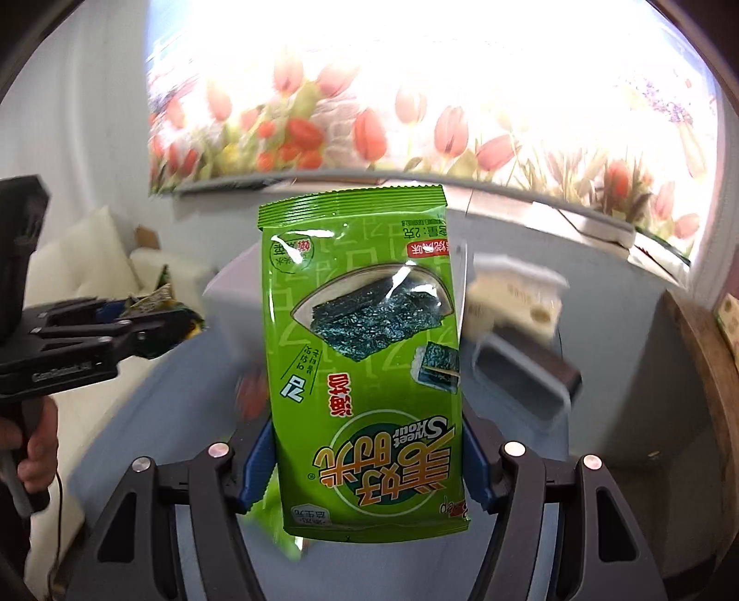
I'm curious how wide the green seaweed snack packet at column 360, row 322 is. 6.7 cm
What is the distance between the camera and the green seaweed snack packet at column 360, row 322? 9.8 cm
